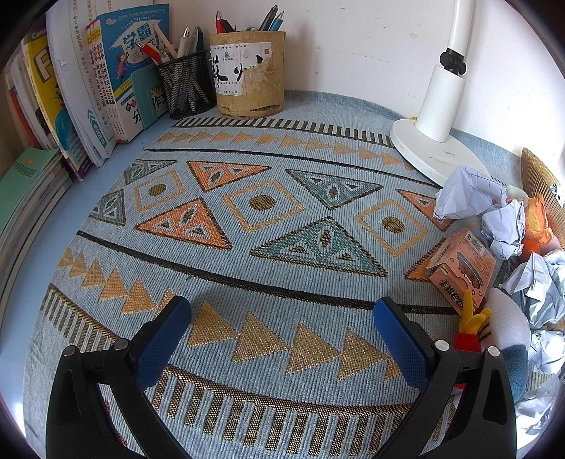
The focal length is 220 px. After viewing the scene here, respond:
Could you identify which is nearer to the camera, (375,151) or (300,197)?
(300,197)

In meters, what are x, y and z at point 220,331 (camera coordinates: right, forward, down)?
(-0.031, 0.104, 0.050)

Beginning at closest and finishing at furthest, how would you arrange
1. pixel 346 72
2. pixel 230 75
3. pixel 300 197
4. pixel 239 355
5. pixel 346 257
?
pixel 239 355, pixel 346 257, pixel 300 197, pixel 230 75, pixel 346 72

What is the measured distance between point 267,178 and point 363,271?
0.105m

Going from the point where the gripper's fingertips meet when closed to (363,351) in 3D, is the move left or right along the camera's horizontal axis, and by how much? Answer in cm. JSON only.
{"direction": "right", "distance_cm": 4.4}

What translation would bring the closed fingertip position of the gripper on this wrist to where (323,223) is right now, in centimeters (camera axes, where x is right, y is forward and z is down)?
(3.0, 1.6, -4.3)

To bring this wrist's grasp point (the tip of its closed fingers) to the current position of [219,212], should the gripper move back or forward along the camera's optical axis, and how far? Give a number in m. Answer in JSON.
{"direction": "forward", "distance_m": 0.022}

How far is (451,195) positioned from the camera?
12.6 cm

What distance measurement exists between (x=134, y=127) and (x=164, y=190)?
173mm

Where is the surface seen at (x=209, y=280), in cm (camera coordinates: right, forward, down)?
(-4.1, 12.1, 2.6)

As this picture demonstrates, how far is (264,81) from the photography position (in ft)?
0.690

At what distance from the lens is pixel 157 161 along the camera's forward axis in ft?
0.649

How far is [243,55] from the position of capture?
17.8cm

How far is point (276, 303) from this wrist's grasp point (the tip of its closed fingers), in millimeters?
17

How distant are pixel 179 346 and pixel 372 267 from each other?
0.399 feet

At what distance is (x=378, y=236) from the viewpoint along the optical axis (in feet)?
0.460

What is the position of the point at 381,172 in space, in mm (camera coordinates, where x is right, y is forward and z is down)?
(95, 183, -60)

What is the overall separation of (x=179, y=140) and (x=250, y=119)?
0.093 metres

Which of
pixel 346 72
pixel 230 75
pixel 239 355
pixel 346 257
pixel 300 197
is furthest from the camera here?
pixel 346 72

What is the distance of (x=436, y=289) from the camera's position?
114 millimetres

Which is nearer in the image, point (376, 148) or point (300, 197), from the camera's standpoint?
point (300, 197)

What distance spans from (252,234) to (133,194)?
0.420 feet

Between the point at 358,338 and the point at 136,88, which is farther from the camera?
the point at 136,88

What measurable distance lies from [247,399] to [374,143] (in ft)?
0.850

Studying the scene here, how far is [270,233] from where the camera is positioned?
0.141 m

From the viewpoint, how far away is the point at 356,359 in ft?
0.309

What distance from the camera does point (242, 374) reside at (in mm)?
91
